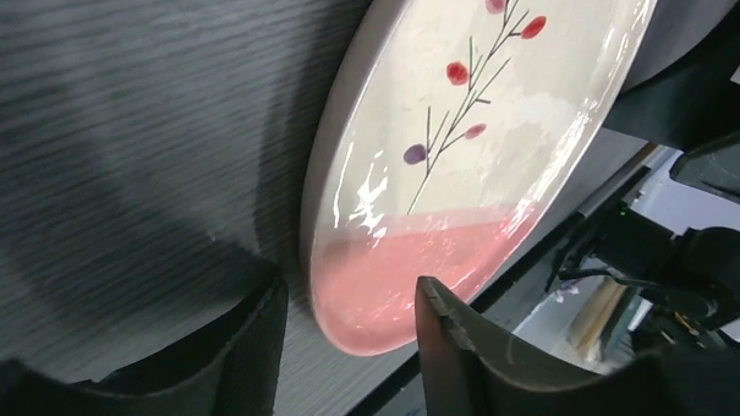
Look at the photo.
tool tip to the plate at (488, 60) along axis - 53 millimetres
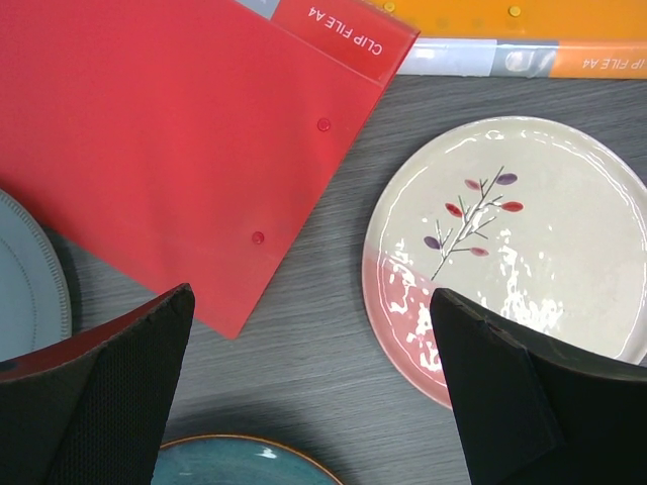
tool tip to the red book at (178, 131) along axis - 150 millimetres
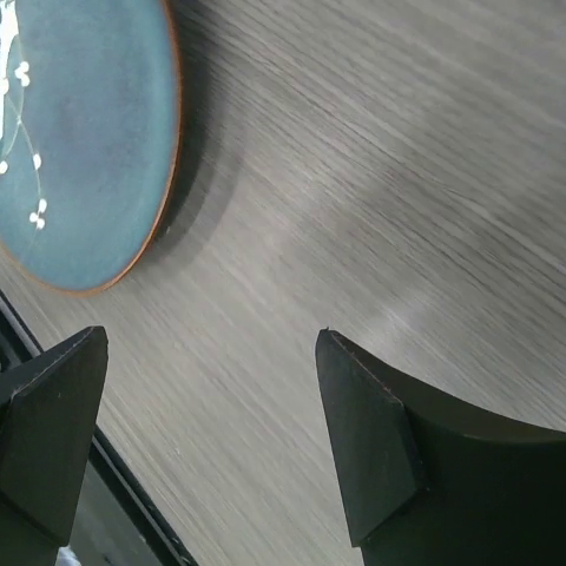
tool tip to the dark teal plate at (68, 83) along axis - 201 millimetres
